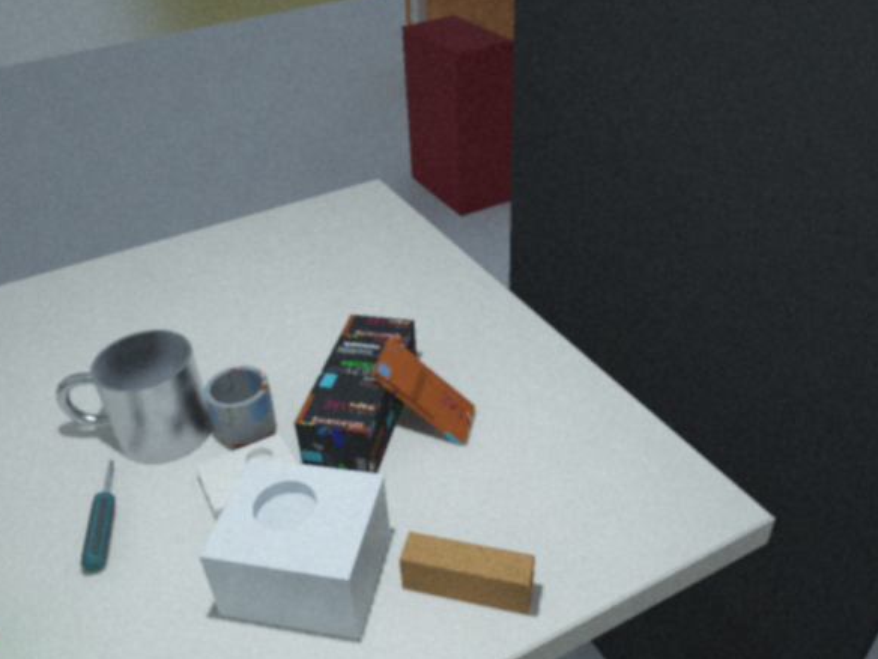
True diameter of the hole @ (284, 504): 41 millimetres
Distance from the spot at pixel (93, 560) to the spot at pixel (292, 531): 153 millimetres
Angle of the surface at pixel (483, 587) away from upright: 0°
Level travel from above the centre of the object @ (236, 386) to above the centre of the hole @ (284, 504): 143 millimetres
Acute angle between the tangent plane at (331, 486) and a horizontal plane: 0°
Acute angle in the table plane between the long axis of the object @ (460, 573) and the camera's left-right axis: 15°
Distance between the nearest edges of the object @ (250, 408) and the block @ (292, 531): 68 millimetres
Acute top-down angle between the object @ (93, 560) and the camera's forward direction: 10°
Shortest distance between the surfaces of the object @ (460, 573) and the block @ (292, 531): 18 millimetres
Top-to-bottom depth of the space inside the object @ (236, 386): 46 millimetres
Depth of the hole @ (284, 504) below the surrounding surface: 12 millimetres
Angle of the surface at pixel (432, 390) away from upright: 47°
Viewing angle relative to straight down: 54°
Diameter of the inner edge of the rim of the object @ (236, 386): 41 millimetres
